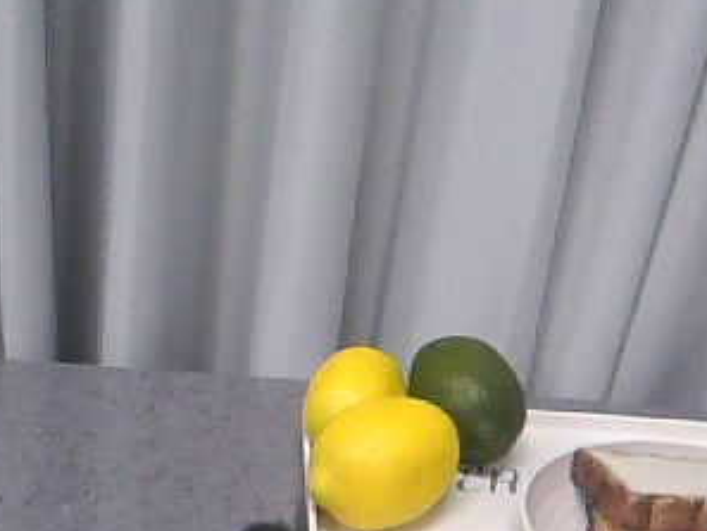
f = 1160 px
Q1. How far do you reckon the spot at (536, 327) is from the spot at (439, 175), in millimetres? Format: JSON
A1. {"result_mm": 122}

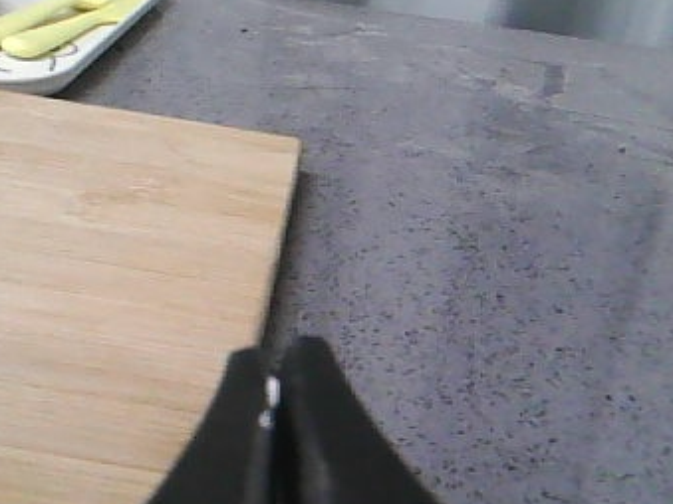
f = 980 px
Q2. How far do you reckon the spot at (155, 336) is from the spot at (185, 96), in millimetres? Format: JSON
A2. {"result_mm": 252}

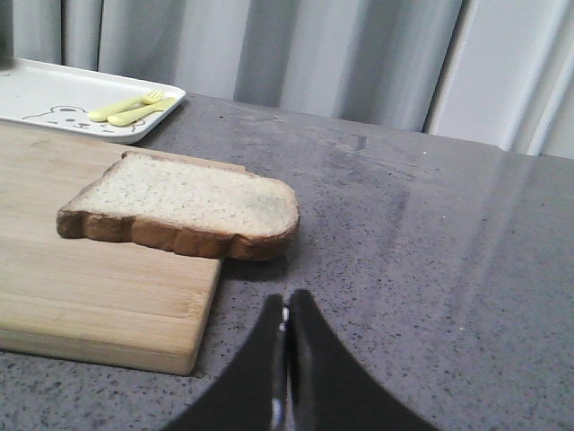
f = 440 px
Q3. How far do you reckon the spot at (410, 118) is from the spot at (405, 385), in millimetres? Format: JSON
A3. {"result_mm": 602}

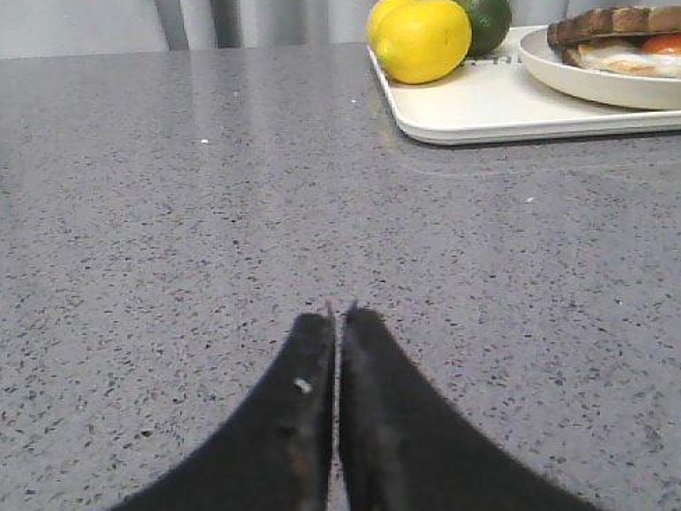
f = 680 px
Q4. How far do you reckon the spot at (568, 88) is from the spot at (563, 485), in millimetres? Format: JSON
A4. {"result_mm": 334}

